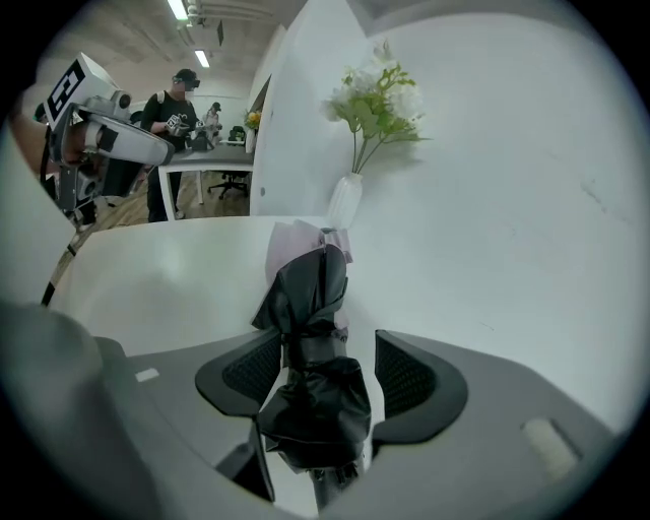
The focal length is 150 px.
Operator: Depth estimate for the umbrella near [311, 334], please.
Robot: 10.0 cm
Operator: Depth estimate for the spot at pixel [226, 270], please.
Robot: 17.8 cm
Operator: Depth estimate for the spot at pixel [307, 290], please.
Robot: 11.1 cm
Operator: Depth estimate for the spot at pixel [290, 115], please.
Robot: 32.7 cm
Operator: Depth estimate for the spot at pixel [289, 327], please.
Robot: 10.2 cm
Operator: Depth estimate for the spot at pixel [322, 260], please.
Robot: 12.3 cm
